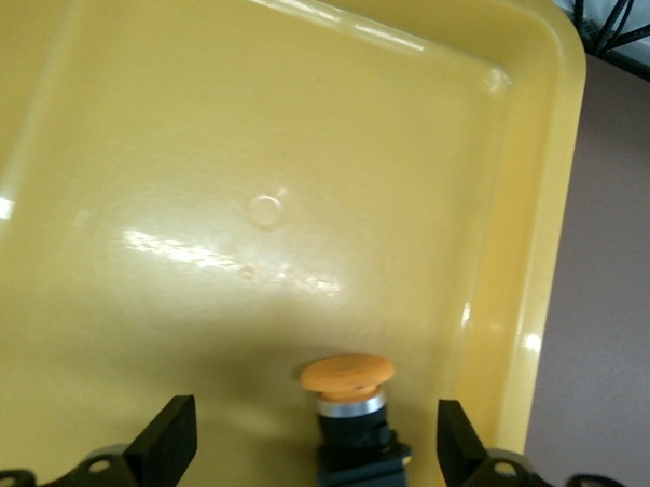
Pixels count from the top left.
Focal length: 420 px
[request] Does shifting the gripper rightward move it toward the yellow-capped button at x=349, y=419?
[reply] yes
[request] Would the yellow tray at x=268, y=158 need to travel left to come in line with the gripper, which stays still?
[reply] no
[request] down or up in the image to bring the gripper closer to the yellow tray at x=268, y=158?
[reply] up
